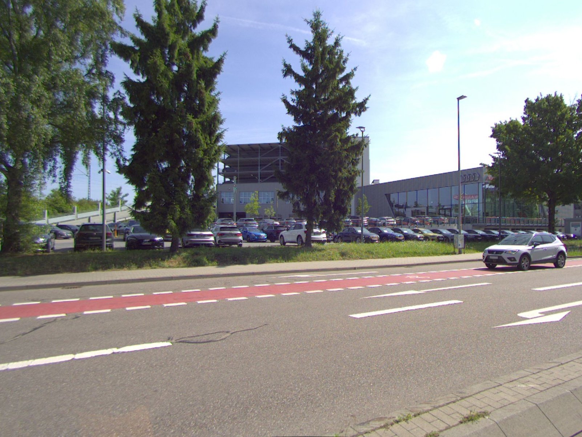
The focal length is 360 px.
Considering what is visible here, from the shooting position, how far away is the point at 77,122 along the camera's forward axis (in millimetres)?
14170

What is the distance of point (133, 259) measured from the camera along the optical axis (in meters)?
15.0

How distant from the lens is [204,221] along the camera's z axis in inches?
686

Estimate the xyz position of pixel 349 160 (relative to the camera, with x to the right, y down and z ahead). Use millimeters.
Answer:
(3517, -3364, 21500)

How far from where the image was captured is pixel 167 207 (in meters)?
15.3

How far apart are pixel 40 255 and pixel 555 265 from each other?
70.0 feet

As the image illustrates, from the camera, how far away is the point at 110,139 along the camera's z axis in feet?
48.6

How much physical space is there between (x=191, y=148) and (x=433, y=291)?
11288 mm

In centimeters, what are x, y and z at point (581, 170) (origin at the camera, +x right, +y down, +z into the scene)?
(2512, -395, 2963)

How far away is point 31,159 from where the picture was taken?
13639 mm

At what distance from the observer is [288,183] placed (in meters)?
20.3

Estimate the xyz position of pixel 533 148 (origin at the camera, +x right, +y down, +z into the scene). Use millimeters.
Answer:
(20866, -5795, 29681)

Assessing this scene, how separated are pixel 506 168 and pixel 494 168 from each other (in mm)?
1462

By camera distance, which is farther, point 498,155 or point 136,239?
point 498,155

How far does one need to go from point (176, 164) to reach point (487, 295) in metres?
13.2

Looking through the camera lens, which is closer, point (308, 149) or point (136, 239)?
point (136, 239)

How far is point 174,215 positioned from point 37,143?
525 cm

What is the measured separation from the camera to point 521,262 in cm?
1657

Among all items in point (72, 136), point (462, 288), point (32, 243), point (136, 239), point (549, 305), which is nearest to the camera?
point (549, 305)

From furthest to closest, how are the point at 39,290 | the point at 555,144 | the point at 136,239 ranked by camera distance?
the point at 555,144, the point at 136,239, the point at 39,290

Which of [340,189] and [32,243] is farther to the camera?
[340,189]

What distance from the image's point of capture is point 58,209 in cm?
6322

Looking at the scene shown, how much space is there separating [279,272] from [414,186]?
6303cm
